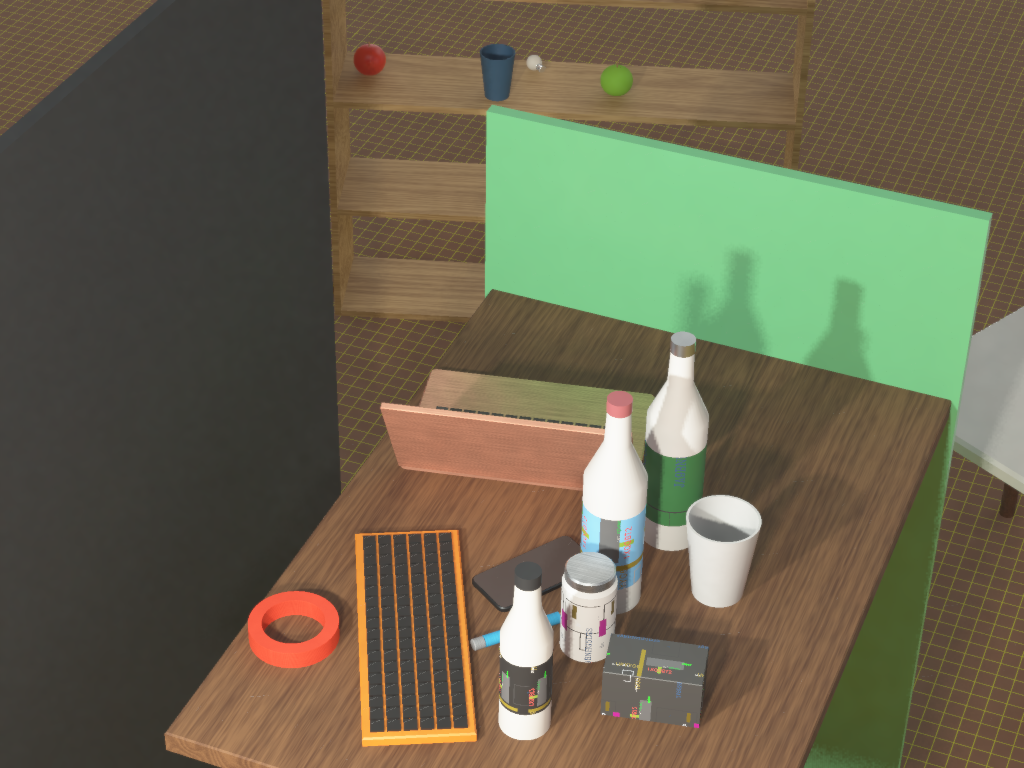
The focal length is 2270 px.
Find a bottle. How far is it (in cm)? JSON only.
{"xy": [675, 449], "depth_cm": 275.9}
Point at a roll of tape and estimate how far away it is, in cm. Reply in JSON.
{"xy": [297, 650], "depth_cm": 266.8}
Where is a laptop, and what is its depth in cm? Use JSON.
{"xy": [506, 437], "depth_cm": 282.1}
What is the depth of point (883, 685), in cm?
345.9
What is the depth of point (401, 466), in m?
2.98
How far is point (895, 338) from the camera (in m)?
3.09
